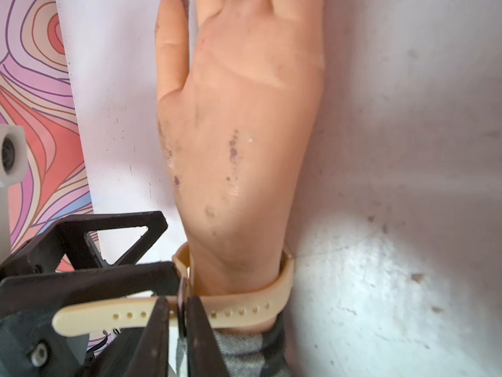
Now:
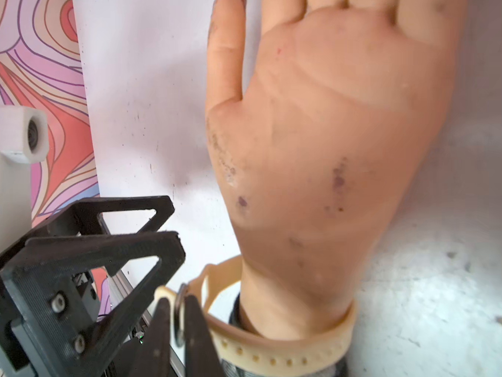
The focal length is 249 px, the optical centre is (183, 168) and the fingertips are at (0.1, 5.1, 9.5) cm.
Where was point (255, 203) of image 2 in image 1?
[184, 180]
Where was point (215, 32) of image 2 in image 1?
[158, 30]
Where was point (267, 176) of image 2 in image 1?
[191, 155]
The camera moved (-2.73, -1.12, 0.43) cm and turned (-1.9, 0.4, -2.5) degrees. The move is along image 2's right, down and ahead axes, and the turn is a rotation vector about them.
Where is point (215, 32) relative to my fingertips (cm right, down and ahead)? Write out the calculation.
Same point in image 1: (158, 30)
Lens distortion: small
Without the rotation = (158, 30) rotated by (1.9, -0.4, 2.5) degrees = (162, 18)
Shift in x = 162 − 215 = -53 px
Pixels from centre = 162 − 183 = -21 px
Depth = (focal length × move right − pixels from centre × move ahead) / shift = (249 × (-2.73) − (-21) × 0.43) / (-53) = (-679.77 − (-9.03)) / (-53) = -670.74 / (-53) = 12.7 cm
Right of the camera ≈ 1.6 cm
Down from the camera ≈ -6.5 cm
From the fingertips = (right, down, depth) − fingertips = (1.6, -6.5, 12.7) − (0.1, 5.1, 9.5) = (1.5, -11.6, 3.2) cm
Between the fingers? no
